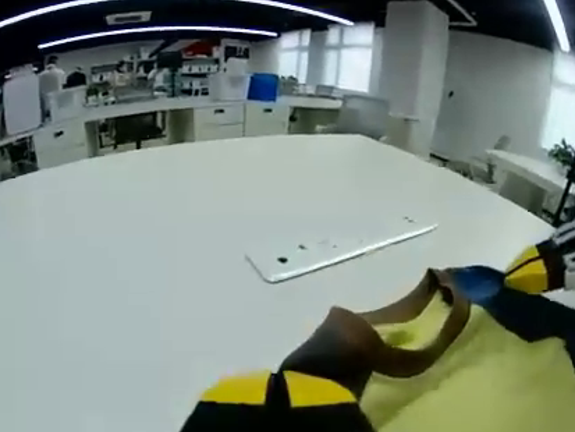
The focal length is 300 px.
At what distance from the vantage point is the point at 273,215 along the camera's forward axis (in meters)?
0.402

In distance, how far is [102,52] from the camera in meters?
4.825

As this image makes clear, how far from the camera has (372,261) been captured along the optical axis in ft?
1.060

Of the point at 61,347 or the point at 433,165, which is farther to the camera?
the point at 433,165

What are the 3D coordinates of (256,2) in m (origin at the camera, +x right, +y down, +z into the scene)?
(-0.494, -3.935, 4.322)

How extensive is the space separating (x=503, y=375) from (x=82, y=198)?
23.83 inches

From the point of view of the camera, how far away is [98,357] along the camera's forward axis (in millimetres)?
169

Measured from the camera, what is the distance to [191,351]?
19.2cm

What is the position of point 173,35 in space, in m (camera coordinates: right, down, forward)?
(-2.489, -4.180, 5.422)

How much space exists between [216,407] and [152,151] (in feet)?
2.370

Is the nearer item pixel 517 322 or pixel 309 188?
pixel 517 322

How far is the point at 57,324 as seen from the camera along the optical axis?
187mm

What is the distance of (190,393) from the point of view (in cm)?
16.0

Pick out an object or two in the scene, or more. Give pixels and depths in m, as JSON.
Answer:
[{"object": "flat white strip", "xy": [337, 251], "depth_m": 0.334}, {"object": "shirt", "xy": [497, 410], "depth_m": 0.139}]

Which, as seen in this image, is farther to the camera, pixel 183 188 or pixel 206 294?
pixel 183 188

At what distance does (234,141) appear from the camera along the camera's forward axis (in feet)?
2.617

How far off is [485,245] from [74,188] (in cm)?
72.6

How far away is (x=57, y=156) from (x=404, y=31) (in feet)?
15.528
